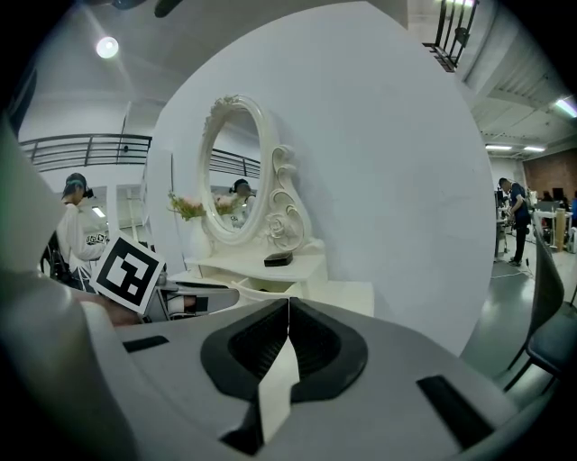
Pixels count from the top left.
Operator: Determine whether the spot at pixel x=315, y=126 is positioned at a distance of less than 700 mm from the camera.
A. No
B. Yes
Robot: B.
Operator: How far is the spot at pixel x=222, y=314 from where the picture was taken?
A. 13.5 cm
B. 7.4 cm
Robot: B.
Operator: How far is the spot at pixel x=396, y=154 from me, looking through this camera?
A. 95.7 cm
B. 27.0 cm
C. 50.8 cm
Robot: B.
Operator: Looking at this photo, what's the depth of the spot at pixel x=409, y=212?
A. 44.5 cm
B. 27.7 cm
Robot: B.
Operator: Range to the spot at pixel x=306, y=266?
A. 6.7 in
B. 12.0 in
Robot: B.
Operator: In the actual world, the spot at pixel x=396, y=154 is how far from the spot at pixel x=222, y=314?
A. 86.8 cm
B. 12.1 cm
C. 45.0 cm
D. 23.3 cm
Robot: C.
